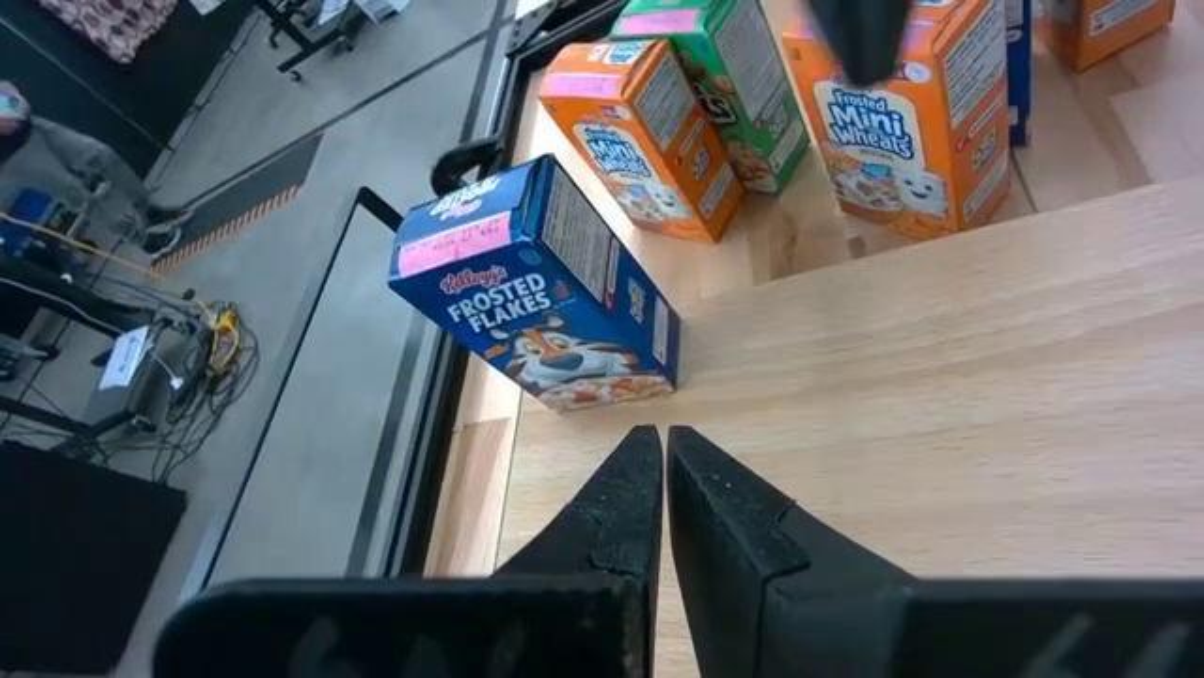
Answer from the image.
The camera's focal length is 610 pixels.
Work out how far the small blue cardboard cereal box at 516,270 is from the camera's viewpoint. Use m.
0.221 metres
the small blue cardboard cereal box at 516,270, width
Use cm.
7.9 centimetres
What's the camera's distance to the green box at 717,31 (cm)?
29.4 centimetres
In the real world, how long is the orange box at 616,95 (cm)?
13.4 centimetres
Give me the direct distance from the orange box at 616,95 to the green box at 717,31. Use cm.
5.7 centimetres
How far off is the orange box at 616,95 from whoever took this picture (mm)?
301 millimetres
